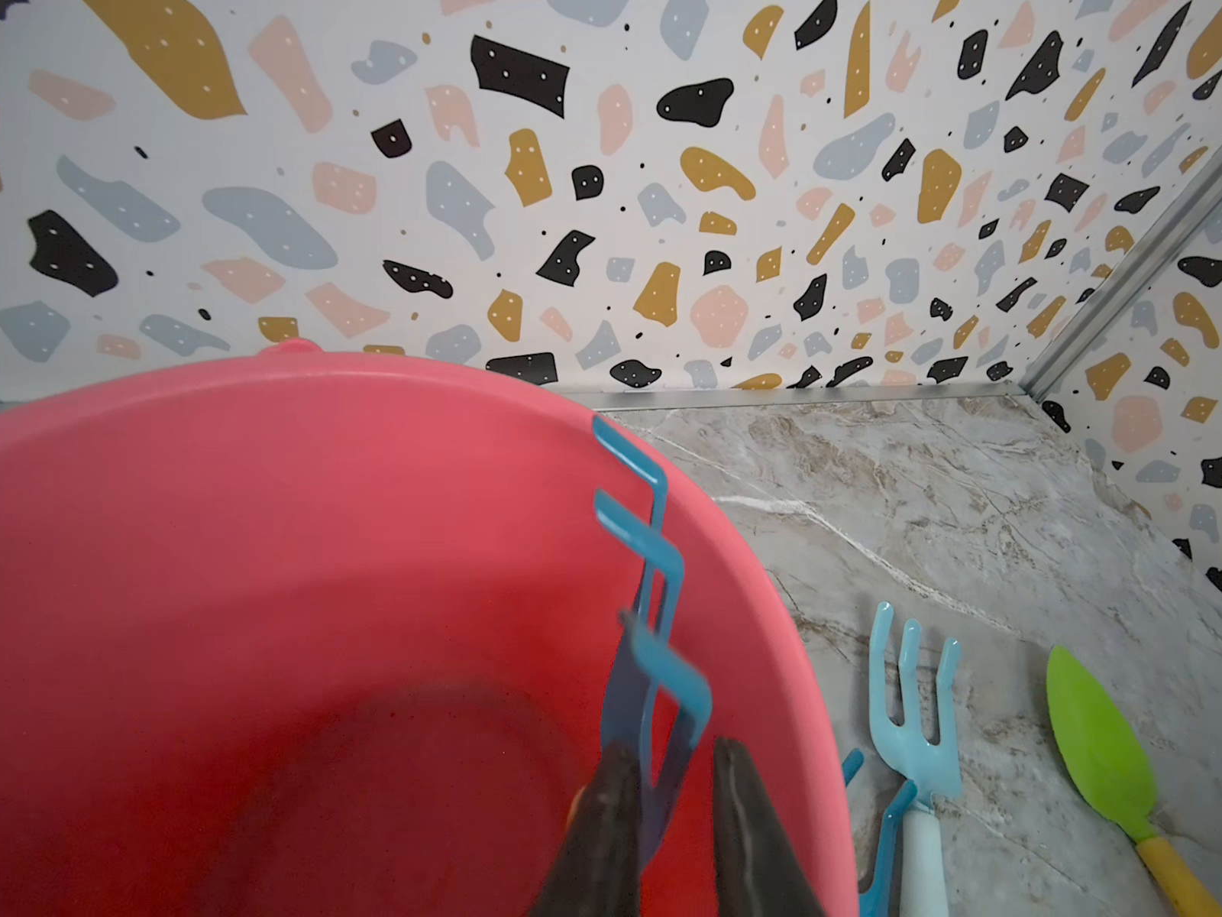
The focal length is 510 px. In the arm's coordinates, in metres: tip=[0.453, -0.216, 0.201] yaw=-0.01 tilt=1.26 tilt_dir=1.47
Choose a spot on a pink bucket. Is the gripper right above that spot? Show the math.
Pink bucket: pixel (272, 477)
Spot straight below the gripper: (569, 912)
Offset right in the picture ≈ -0.112 m
Offset up in the picture ≈ 0.073 m
Picture right, in the arm's axes = (cos(yaw), sin(yaw)) = (cos(-0.01), sin(-0.01)) = (1.000, -0.010)
Picture up, in the arm's axes = (-sin(yaw), cos(yaw)) = (0.010, 1.000)
Move = offset right · picture right + offset up · picture up = -0.112 · (1.000, -0.010) + 0.073 · (0.010, 1.000) = (-0.111, 0.074) m
New position = tip + move = (0.453, -0.216) + (-0.111, 0.074) = (0.342, -0.142) m
Distance to move = √((-0.111)² + 0.074²) = 0.133 m
Lined up (within 0.02 m)? 0.133 ≥ 0.02, so no
